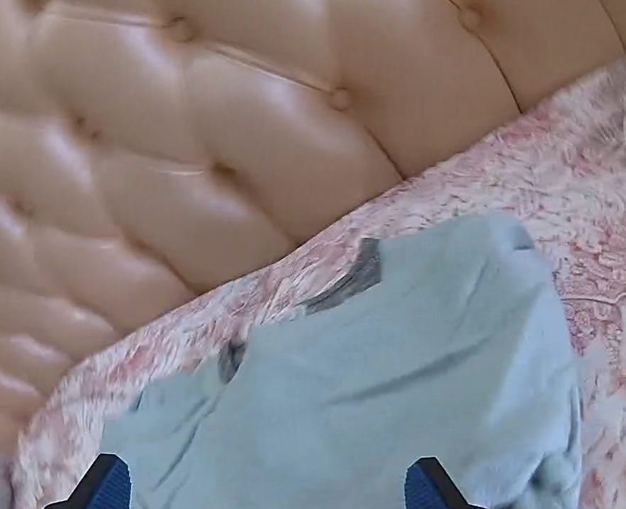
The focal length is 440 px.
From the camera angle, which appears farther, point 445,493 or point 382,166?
point 382,166

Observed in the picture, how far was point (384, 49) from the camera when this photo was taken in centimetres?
31.5

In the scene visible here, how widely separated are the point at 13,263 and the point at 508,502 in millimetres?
515

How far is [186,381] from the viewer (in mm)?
309

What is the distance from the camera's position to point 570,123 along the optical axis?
23.5 centimetres

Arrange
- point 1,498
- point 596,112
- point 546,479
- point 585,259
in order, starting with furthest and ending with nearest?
point 1,498
point 596,112
point 585,259
point 546,479

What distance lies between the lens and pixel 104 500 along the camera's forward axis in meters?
0.08

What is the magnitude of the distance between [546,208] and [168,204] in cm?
31.4

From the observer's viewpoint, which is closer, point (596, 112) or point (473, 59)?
point (596, 112)

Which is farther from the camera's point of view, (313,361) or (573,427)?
(313,361)

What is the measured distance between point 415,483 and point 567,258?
0.451 feet

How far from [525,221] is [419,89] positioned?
0.17m

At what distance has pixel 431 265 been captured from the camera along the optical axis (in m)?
0.22

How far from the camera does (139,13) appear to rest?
0.30 meters

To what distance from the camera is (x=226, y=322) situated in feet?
1.14

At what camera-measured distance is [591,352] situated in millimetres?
141

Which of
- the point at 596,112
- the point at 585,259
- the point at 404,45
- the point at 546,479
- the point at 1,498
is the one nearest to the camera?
the point at 546,479

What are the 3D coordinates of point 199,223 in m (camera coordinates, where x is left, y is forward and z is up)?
(0.105, 0.400, 0.031)

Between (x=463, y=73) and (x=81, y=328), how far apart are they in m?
0.49

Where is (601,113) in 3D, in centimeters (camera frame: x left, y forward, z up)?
(-18.1, 22.3, 9.8)

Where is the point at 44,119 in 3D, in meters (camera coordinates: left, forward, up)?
(0.246, 0.348, 0.142)

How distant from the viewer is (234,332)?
0.33m

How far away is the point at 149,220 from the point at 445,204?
271 millimetres
